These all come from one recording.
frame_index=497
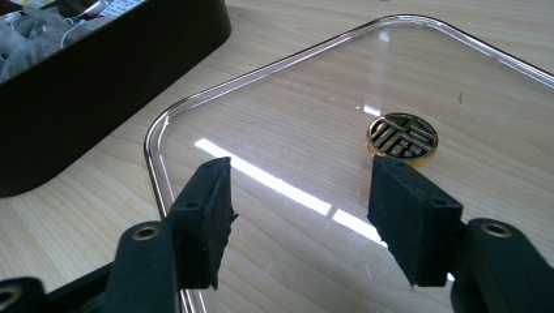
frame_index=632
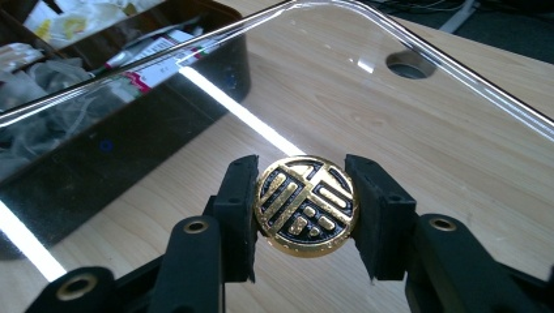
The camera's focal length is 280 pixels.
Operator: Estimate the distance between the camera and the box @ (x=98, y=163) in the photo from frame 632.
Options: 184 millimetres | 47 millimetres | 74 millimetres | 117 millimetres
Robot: 184 millimetres
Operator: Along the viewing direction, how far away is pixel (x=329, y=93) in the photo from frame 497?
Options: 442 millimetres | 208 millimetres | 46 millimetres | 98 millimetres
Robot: 208 millimetres
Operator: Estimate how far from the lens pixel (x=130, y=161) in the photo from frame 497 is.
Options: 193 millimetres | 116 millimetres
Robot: 193 millimetres
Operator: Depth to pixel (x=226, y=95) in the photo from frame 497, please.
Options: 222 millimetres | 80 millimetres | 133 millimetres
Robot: 222 millimetres
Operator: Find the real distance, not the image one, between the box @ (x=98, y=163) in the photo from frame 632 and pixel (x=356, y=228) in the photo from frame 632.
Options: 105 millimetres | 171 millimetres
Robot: 171 millimetres
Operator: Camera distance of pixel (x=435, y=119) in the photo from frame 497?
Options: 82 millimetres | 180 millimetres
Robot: 180 millimetres
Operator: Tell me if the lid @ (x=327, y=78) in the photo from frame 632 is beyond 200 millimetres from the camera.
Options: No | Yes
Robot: Yes
